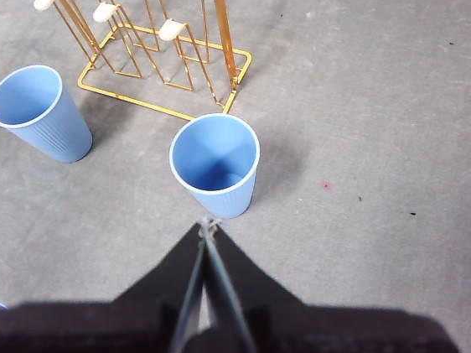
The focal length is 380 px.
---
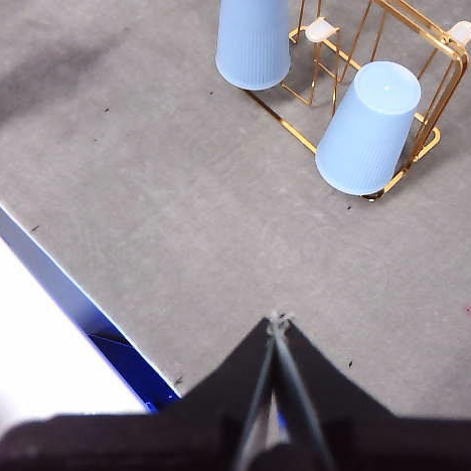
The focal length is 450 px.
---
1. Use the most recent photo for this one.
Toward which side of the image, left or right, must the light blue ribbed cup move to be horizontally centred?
Left
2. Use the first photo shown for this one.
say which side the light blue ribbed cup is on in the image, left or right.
Left
